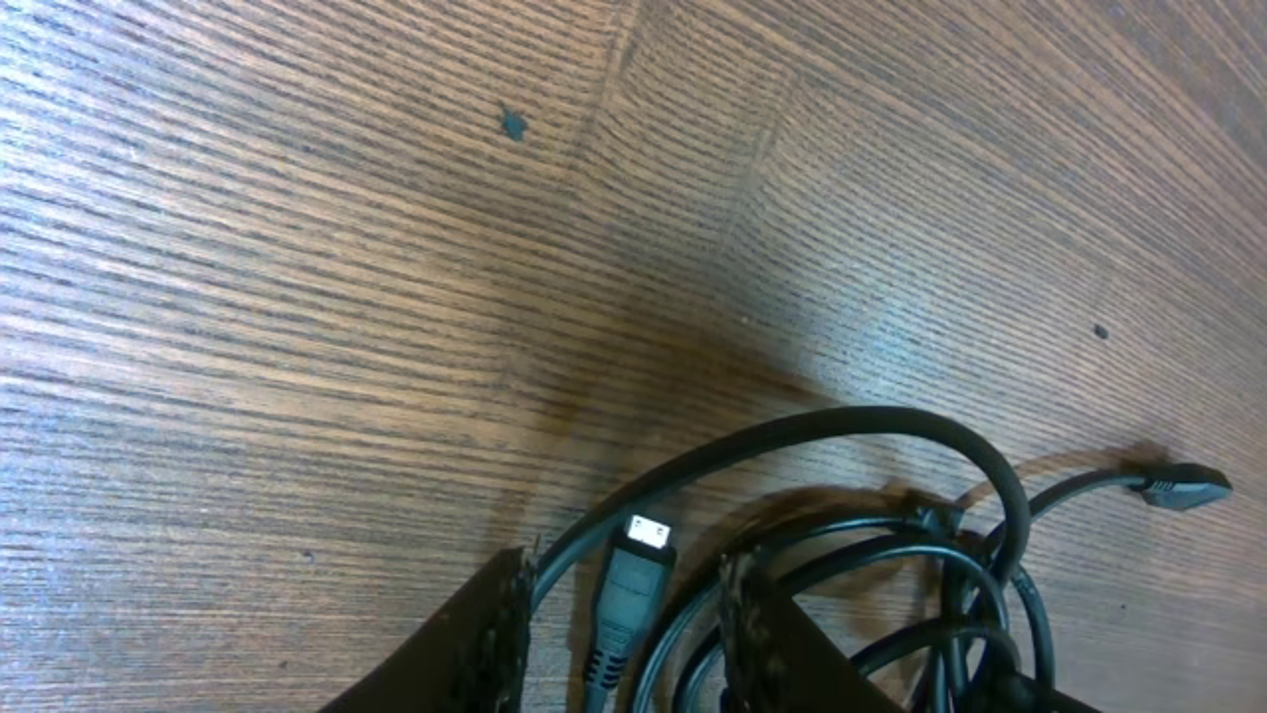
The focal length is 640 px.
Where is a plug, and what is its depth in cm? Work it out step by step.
Position in the image: (640, 563)
Endpoints: (593, 608), (650, 625)
Size in the image = sqrt((650 - 593)^2 + (625 - 608)^2) = 59 px
True size: about 1.3 cm
Depth = focal length * true size / size in the image = 640 * 1.3 / 59 = 14.1 cm
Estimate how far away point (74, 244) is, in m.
0.094
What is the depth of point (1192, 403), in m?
0.236
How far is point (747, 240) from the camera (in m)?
0.139
